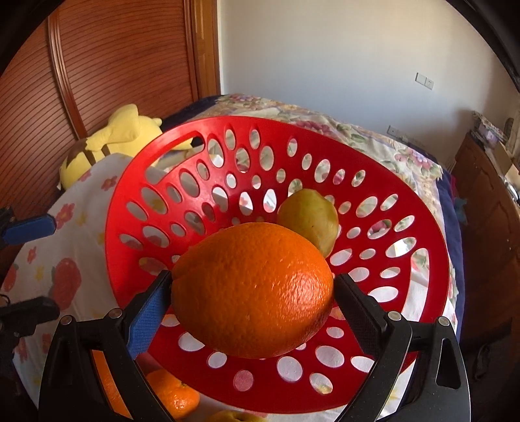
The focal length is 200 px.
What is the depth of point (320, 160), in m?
0.20
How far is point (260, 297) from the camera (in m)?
0.07
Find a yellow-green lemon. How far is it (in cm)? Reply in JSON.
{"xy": [309, 217], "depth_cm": 16.4}
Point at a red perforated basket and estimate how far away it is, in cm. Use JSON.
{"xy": [260, 125], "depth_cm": 19.6}
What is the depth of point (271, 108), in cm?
100.6
